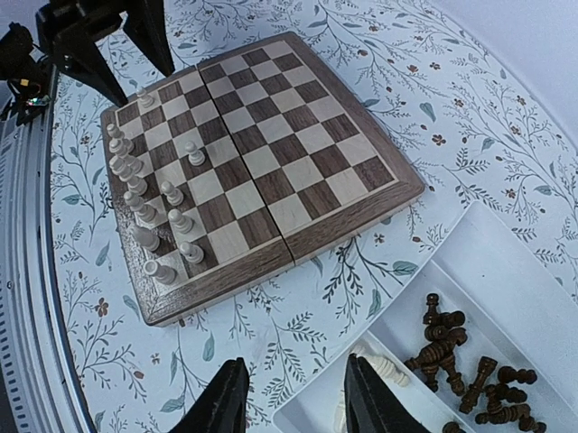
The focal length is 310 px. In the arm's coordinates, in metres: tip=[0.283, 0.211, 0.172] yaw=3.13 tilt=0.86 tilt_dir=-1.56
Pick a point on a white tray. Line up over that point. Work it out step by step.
White tray: at (506, 252)
Going straight down, the gripper lands at: (302, 355)
Offset right in the image ≈ 0.210 m
Offset up in the image ≈ 0.075 m
Image right, in the arm's axes = (cos(yaw), sin(yaw)) = (cos(3.13), sin(3.13)) = (-1.000, 0.012)
Image up, in the arm's axes = (-sin(yaw), cos(yaw)) = (-0.012, -1.000)
Move = offset right × image right + offset up × image up = 0.210 × (-1.000, 0.012) + 0.075 × (-0.012, -1.000) = (-0.211, -0.072) m
Goal = tip + move = (0.283, 0.211) + (-0.211, -0.072) = (0.072, 0.139) m
Length of the move = √((-0.211)² + (-0.072)²) = 0.223 m
Lined up before moving (within 0.02 m)? 0.223 ≥ 0.02, so no
